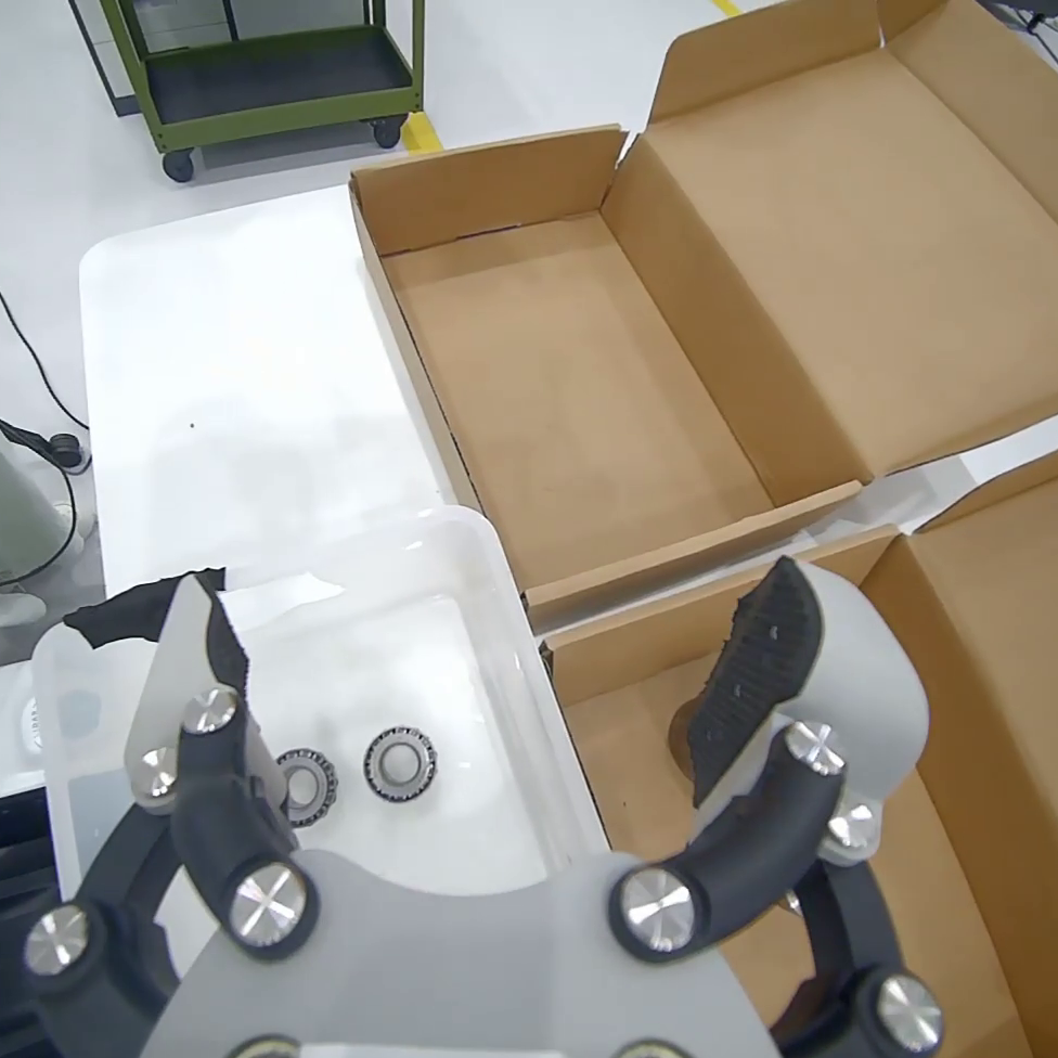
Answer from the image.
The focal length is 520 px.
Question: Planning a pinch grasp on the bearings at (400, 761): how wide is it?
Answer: about 3.7 centimeters

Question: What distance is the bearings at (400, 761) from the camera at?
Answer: about 27.5 centimeters

